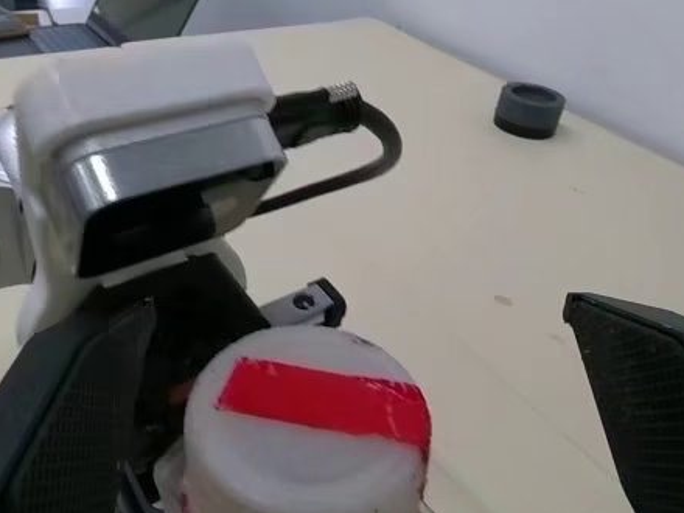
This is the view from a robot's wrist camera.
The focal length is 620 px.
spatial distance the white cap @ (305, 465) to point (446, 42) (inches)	32.5
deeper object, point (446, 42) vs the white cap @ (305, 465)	point (446, 42)
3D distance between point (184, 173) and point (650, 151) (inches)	25.9
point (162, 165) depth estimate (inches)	3.9
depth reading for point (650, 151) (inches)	25.7
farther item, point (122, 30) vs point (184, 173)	point (122, 30)
